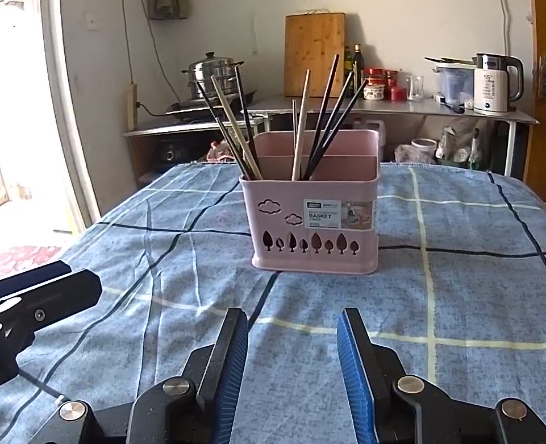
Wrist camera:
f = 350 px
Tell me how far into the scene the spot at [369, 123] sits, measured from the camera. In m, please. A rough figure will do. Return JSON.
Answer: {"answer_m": 1.57}
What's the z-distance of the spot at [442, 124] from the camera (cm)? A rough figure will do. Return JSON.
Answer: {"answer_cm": 156}
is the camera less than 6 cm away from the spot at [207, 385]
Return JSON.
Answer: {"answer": false}
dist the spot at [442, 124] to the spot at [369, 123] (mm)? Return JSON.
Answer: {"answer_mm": 390}
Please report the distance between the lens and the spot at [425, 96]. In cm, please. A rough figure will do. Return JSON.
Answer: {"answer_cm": 151}
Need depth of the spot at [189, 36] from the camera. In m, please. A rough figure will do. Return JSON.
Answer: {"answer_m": 1.75}
